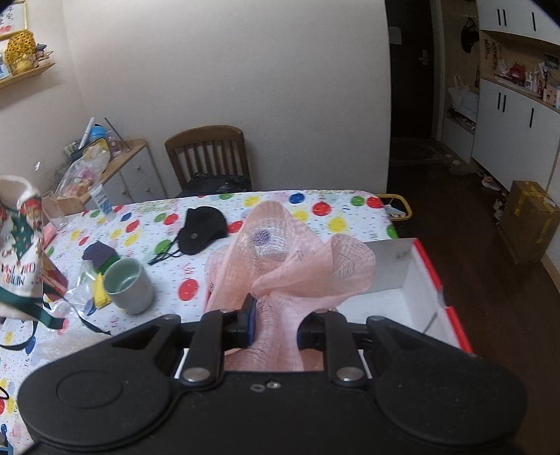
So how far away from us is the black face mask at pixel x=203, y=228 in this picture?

Approximately 0.54 m.

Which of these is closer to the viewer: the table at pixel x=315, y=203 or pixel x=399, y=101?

The table at pixel x=315, y=203.

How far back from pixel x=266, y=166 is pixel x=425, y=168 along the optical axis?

Approximately 0.78 m.

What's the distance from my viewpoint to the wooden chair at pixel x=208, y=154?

Approximately 1.27 m.

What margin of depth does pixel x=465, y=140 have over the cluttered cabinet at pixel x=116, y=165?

Approximately 0.86 m.

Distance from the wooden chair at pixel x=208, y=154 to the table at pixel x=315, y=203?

Approximately 0.89 m.

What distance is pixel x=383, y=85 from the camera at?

Approximately 0.99 m.

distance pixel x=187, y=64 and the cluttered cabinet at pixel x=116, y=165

Approximately 0.58 m.

